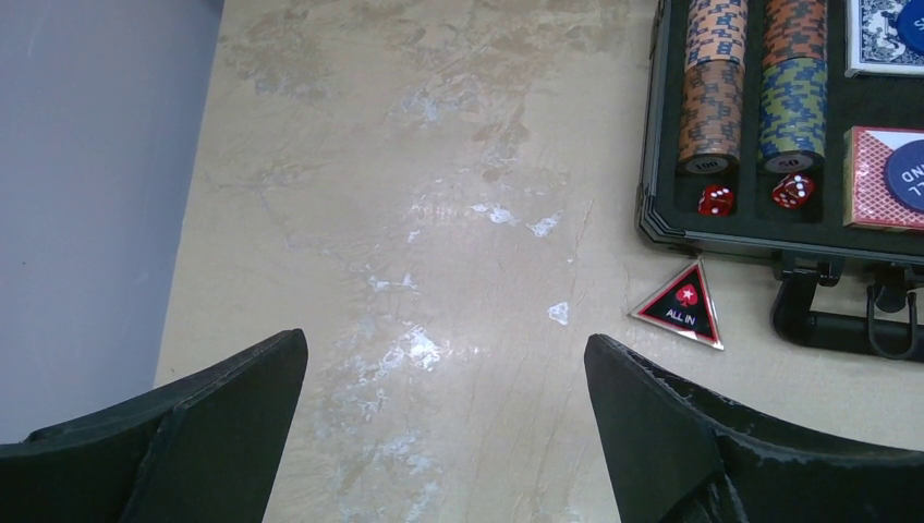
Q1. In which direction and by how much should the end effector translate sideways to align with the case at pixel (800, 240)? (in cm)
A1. Right 22.1 cm

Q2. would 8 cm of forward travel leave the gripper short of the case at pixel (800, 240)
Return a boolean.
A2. True

